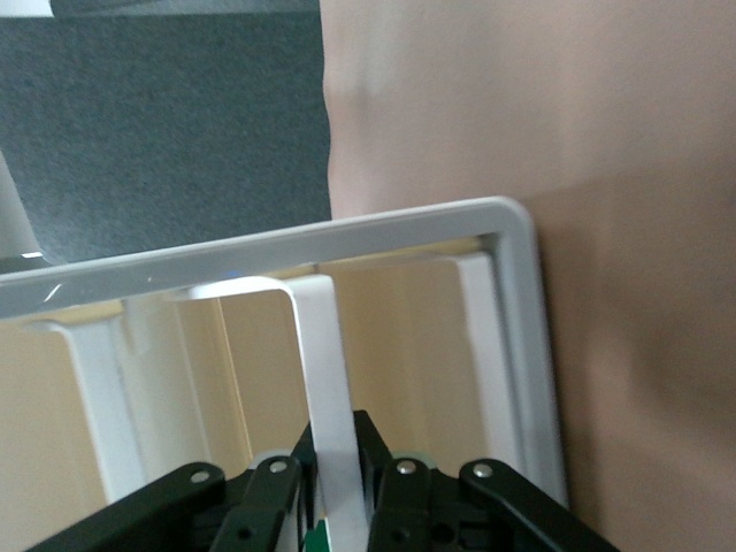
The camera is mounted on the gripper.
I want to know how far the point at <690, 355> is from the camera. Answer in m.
0.114
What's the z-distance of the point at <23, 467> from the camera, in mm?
147
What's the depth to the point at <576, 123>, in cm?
13.9
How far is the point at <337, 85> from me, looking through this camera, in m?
0.445
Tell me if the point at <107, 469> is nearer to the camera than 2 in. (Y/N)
N
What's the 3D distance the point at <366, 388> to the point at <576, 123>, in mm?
135
